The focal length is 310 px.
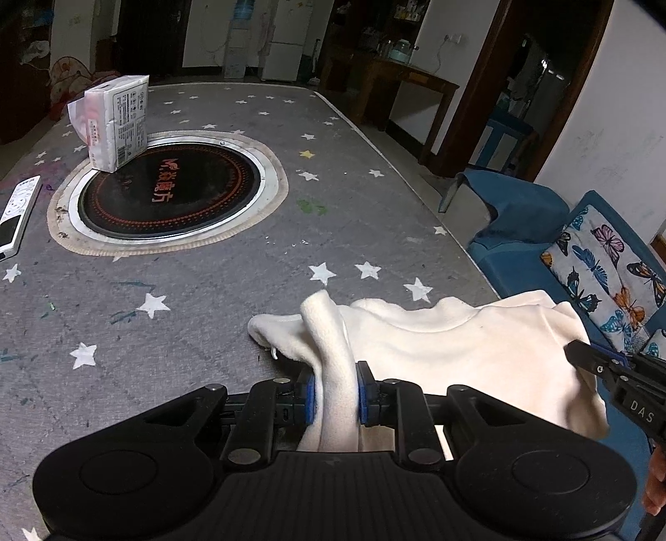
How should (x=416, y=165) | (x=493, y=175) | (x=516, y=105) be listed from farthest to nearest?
(x=516, y=105) → (x=416, y=165) → (x=493, y=175)

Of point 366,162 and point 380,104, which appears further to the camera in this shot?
point 380,104

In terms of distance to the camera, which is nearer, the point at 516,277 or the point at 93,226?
the point at 93,226

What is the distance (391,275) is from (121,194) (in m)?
0.319

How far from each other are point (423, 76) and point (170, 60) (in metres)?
3.468

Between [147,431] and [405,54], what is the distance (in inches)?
112.78

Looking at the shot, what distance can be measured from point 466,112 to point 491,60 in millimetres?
484

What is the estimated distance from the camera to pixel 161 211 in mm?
281

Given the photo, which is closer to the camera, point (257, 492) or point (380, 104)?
point (257, 492)

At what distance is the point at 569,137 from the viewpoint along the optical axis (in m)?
1.192

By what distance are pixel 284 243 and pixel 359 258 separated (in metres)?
0.073

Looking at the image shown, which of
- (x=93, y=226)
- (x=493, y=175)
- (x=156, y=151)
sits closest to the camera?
(x=93, y=226)

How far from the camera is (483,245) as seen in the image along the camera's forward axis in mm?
1004

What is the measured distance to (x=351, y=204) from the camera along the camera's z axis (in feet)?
1.182

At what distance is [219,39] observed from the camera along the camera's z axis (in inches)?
115.27

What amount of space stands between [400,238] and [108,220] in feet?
1.056

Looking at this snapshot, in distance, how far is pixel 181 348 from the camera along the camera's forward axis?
189 mm

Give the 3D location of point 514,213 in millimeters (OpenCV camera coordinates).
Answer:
(658, -292, 976)

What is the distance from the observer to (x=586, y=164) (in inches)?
44.73

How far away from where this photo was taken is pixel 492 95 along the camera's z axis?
5.873 feet

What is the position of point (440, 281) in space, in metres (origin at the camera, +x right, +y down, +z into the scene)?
(0.107, -0.012, 0.304)

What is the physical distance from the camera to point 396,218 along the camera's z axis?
364 mm

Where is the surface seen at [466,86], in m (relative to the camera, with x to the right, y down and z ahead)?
(0.972, -1.528, 1.759)
